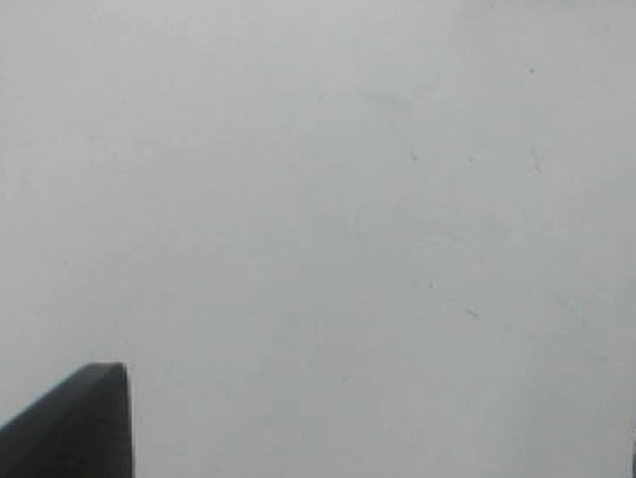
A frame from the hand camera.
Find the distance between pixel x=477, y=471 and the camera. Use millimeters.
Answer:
371 mm
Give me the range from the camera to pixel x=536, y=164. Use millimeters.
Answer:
417 mm
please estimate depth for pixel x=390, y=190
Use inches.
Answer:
16.4 in
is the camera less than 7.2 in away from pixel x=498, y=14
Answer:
no
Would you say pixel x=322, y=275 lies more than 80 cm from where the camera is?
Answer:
no
